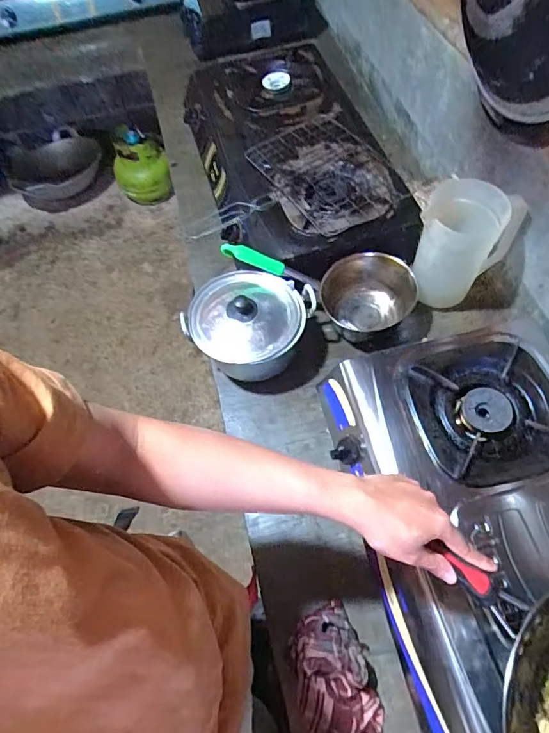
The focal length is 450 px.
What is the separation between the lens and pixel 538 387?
0.687m

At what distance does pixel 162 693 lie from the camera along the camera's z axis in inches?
12.35

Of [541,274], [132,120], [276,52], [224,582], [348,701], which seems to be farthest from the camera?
[132,120]

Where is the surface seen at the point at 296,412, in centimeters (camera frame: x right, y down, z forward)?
(4.1, 8.6, 82.9)

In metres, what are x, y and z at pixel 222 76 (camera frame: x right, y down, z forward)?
(-0.129, -0.714, 1.107)

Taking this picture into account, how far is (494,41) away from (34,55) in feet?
5.696

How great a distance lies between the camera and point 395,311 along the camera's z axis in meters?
0.923

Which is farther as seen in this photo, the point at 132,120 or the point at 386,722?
the point at 132,120

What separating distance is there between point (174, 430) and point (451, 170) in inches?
37.35

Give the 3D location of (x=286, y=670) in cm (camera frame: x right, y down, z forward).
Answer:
(1.7, 42.8, 63.2)

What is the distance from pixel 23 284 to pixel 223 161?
52.37 inches

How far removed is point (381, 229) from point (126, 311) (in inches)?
45.80

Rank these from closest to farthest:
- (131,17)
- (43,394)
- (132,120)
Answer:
(43,394) → (131,17) → (132,120)

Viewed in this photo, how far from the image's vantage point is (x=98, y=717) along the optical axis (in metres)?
0.267

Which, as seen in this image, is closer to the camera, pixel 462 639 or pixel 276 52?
pixel 462 639

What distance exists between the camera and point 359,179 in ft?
2.971

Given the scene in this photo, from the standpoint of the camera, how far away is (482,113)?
81.9 cm

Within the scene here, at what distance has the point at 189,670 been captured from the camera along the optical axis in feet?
1.129

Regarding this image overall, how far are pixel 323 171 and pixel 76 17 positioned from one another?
4.876 feet

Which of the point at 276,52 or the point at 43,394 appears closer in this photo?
the point at 43,394

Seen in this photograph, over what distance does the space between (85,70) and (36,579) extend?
1.881 meters

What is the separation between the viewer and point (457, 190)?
824mm

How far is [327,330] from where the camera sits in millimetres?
903
